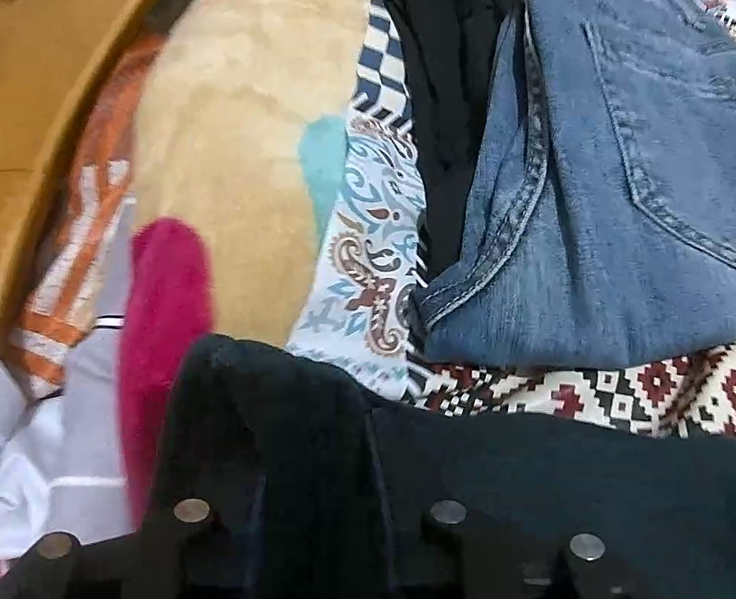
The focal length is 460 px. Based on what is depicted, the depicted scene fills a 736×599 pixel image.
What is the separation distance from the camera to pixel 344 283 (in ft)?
0.53

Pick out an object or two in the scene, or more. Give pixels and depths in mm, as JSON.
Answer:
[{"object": "yellow plush blanket", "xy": [239, 92], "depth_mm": 186}, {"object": "black garment", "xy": [440, 54], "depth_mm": 218}]

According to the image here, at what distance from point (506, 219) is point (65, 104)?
0.845 feet

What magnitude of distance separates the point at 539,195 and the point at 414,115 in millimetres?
84

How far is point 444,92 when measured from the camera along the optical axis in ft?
0.70

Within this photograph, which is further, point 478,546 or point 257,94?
point 257,94

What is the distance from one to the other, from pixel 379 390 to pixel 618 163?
14.1 cm

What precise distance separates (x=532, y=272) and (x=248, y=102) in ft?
0.45

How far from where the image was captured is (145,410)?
0.460ft

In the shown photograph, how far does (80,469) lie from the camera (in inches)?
5.78

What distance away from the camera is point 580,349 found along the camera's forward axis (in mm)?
155

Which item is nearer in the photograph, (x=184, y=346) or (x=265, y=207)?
(x=184, y=346)

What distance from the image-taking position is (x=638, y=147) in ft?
0.57

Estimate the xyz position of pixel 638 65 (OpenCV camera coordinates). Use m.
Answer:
(0.148, -0.124, 0.190)

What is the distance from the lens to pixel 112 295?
0.19 metres

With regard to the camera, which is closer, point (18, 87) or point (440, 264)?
point (440, 264)

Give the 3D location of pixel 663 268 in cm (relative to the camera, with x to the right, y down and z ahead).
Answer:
(12.2, -1.3, 15.9)

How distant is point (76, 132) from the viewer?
0.767 ft
